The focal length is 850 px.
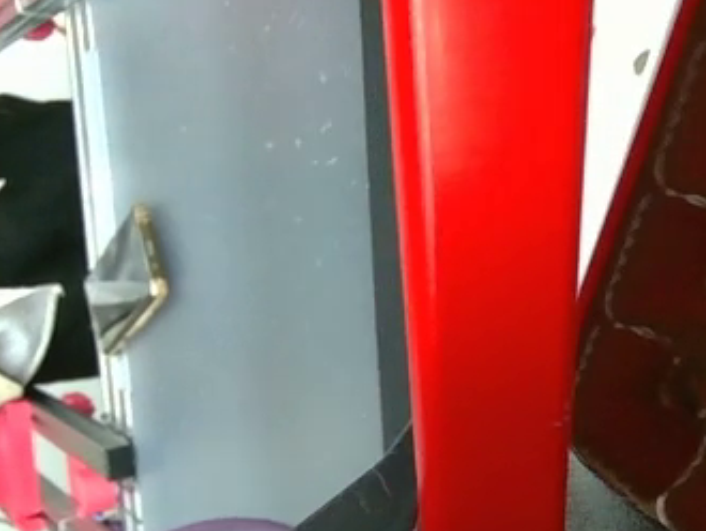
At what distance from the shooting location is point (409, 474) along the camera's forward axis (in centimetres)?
10.3

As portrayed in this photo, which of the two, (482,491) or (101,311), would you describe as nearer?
(482,491)

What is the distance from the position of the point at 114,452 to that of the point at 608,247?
62.4cm

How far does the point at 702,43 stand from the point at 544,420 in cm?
17.5

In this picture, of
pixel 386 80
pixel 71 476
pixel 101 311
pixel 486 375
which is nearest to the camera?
pixel 486 375

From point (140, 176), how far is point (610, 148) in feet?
1.570

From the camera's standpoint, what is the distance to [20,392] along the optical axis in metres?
1.005

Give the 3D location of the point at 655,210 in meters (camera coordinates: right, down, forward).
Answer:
(0.084, -0.016, 0.227)

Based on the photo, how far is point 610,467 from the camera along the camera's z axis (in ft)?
0.810

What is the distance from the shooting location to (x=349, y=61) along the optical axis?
17.01 inches

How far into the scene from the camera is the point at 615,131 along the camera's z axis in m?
0.297

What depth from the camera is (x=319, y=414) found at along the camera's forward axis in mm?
488

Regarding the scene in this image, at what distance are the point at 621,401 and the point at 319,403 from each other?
26.2cm

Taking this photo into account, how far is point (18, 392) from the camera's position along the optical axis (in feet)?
3.295

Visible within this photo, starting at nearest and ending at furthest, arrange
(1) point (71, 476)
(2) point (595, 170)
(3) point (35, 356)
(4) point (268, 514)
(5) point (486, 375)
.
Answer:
(5) point (486, 375)
(2) point (595, 170)
(4) point (268, 514)
(1) point (71, 476)
(3) point (35, 356)

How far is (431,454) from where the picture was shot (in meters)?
0.067

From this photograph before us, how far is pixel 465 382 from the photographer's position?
0.204ft

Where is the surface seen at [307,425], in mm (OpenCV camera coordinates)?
(-26, 94, 502)

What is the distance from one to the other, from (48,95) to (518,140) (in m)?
1.134

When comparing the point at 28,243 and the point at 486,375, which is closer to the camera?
the point at 486,375

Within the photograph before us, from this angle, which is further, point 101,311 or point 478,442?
point 101,311

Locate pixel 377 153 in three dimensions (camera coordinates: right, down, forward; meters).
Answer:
(0.013, -0.054, 0.416)

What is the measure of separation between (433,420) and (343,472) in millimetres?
420
